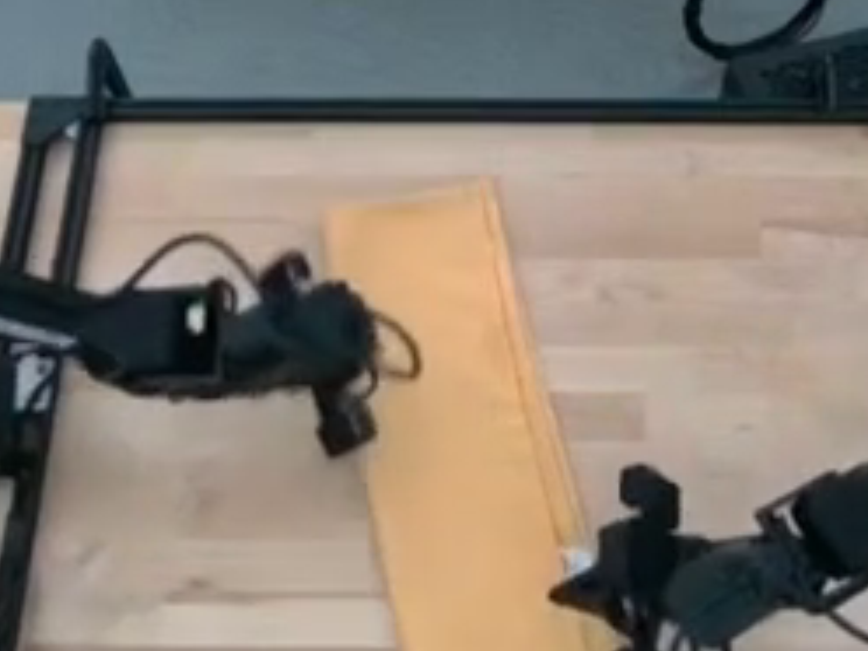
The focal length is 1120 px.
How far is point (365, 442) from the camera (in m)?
0.924
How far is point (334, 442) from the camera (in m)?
0.930
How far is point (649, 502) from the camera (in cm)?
88.5
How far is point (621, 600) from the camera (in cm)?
79.5
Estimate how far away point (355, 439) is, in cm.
91.9
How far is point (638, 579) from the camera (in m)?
0.796
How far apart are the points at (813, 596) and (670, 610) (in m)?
0.119
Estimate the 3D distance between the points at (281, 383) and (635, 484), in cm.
29.7
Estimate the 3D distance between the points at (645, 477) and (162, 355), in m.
0.388
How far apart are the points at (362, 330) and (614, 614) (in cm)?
29.6
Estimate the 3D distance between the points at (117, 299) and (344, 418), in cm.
21.7
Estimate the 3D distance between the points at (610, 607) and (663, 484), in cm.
11.1
